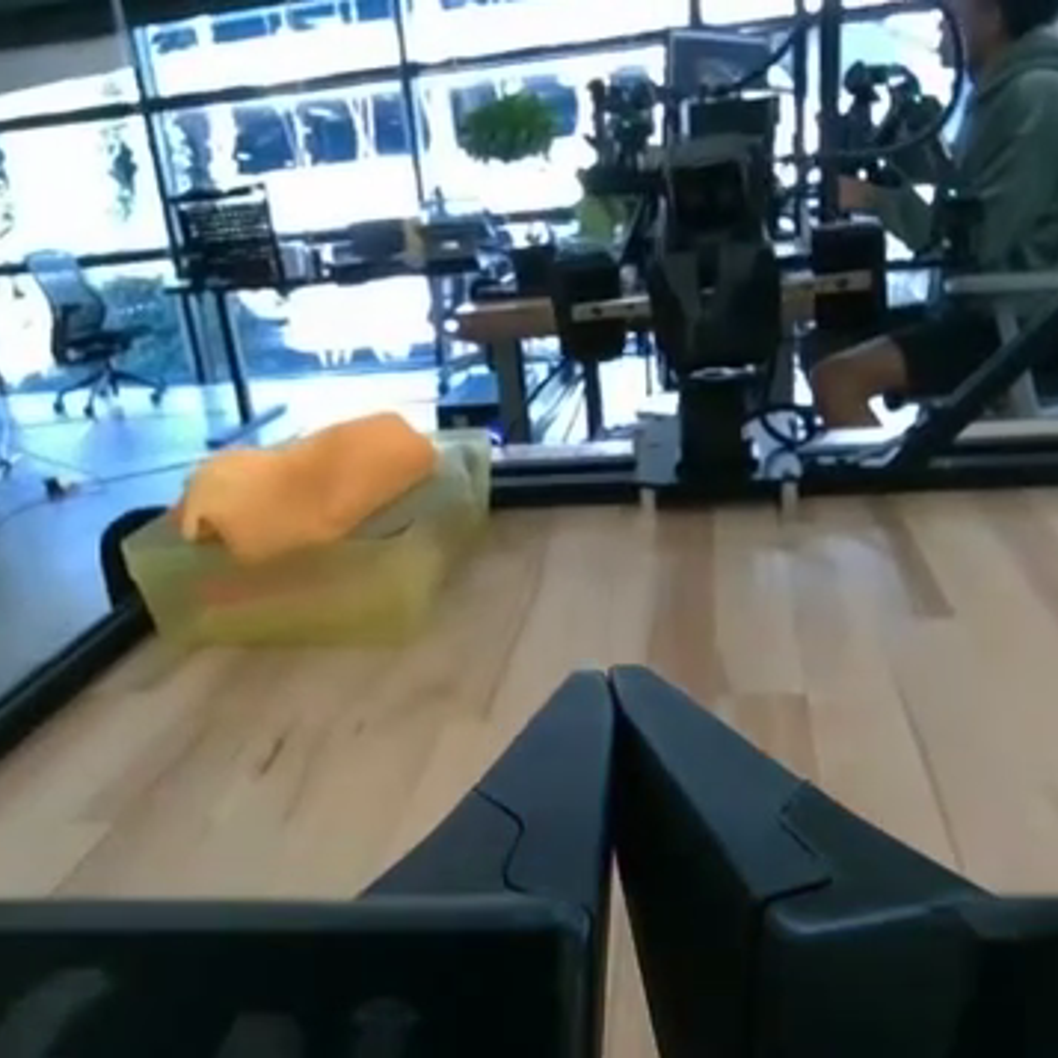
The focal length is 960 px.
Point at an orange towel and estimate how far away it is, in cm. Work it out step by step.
Position in the image: (277, 502)
Edge pixels: (179, 522), (435, 460)
Size in the image = √((435 - 179)² + (522 - 460)²) = 263 px
Actual size ≈ 15.6 cm
Depth = focal length · actual size / size in the image = 960 · 15.6 / 263 = 56.9 cm
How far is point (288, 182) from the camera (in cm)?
427.0
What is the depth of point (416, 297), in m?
4.33
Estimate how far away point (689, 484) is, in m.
0.75
